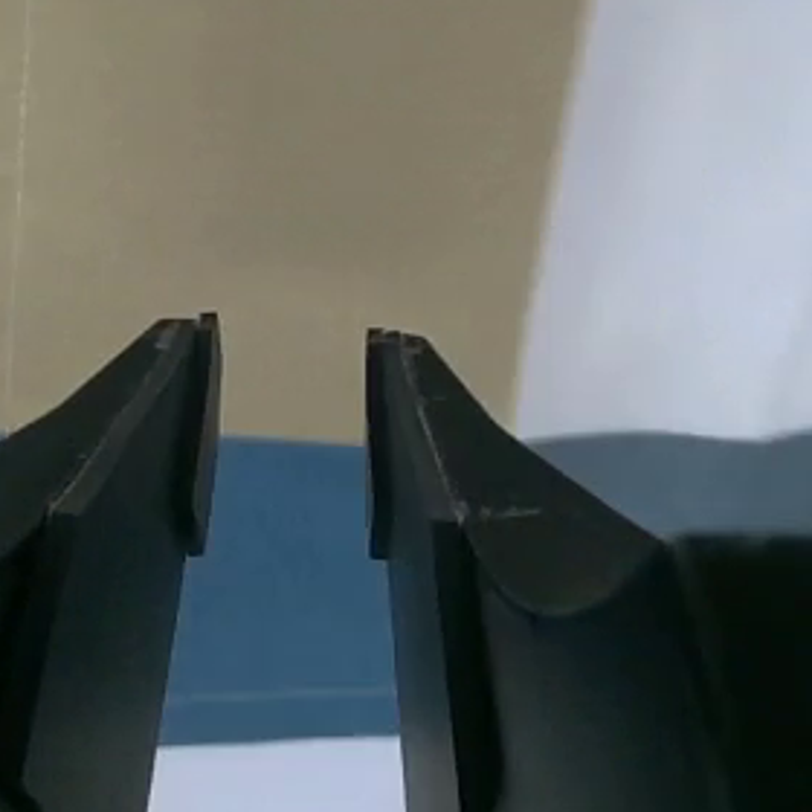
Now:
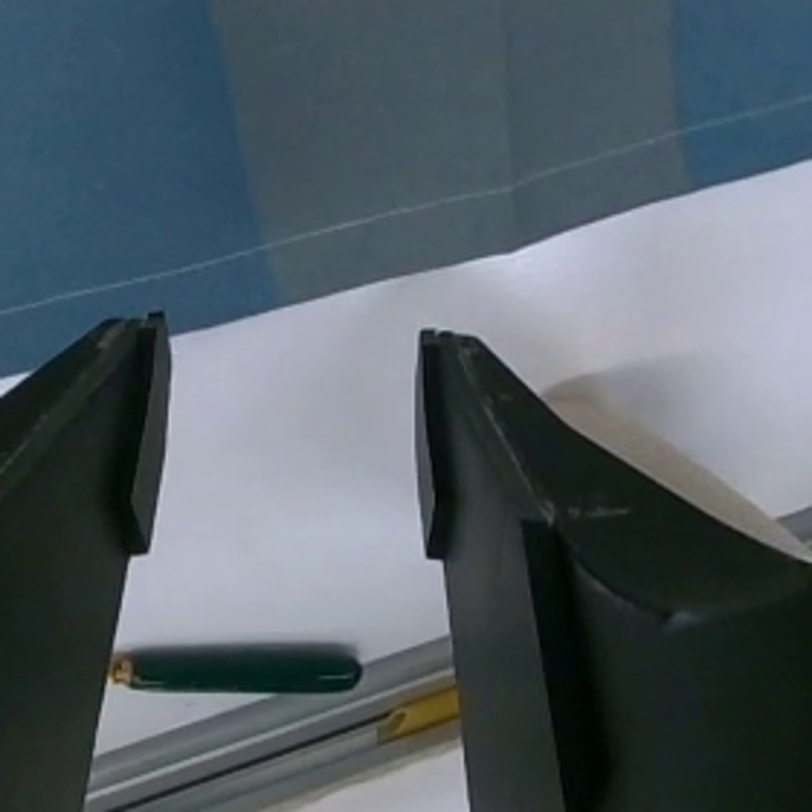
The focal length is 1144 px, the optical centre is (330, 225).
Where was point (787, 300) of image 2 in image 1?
out of view
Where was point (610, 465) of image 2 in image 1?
on the gripper
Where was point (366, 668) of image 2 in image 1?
out of view
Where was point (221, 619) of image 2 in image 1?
out of view
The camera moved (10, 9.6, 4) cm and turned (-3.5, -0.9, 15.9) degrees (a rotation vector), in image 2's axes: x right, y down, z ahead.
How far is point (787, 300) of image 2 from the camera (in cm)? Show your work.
Match in image 1: out of view, so can't triangulate
Depth by eye ≈ 40.0 cm
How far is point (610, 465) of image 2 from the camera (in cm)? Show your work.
Match in image 1: it moves with the camera, so can't triangulate
Depth by eye ≈ 9.8 cm
